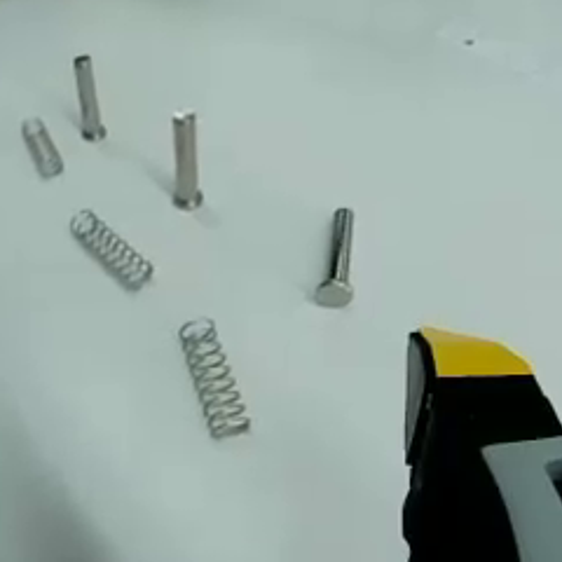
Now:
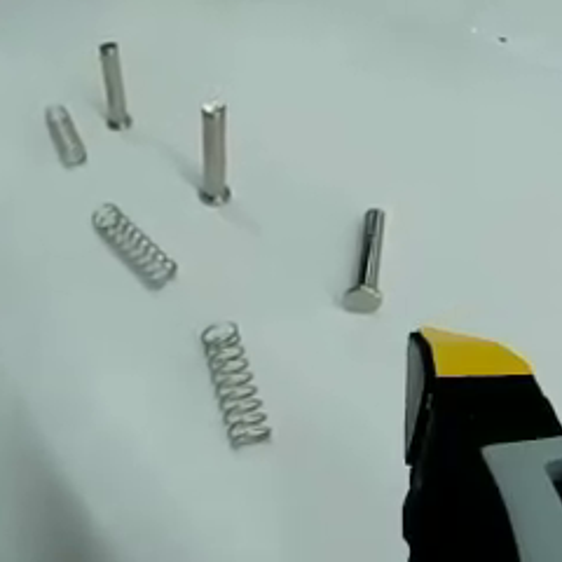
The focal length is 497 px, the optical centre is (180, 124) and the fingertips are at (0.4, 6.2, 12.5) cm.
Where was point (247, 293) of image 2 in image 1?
[221, 292]
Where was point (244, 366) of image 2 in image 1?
[222, 360]
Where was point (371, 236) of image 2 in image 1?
[341, 234]
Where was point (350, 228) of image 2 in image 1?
[320, 227]
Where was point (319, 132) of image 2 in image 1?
[288, 137]
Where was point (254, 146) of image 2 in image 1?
[225, 154]
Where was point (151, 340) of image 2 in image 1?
[130, 341]
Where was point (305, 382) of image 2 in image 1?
[282, 379]
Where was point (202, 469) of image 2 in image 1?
[185, 465]
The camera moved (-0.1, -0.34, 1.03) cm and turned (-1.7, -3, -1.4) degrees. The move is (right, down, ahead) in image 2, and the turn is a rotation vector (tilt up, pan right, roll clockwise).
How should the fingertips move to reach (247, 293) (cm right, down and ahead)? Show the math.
In image 1: (221, 292)
Lens distortion: small
Corrected for the turn = (221, 292) rotated by (1.7, 3, 1.4) degrees = (243, 278)
Shift in y = 278 - 293 = -15 px
Pixels from centre = 278 - 124 = 154 px
Depth = (focal length * move down - pixels from centre * move ahead) / shift = (497 * (-0.34) - 154 * 1.03) / (-15) = (-168.98 - 158.62) / (-15) = -327.6 / (-15) = 21.8 cm
Right of the camera ~ 3.1 cm
Down from the camera ~ 7.9 cm
Offset = (right, down, depth) - fingertips = (3.1, 7.9, 21.8) - (0.4, 6.2, 12.5) = (2.7, 1.7, 9.3) cm
Is that point where the fingertips would close? no
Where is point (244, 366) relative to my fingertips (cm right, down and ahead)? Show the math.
In image 1: (222, 360)
Lens distortion: too large to triangulate
Depth ~ 18.3 cm
Right of the camera ~ 2.6 cm
Down from the camera ~ 9.8 cm
Offset = (right, down, depth) - fingertips = (2.6, 9.8, 18.3) - (0.4, 6.2, 12.5) = (2.2, 3.6, 5.8) cm
Is that point where the fingertips would close? no
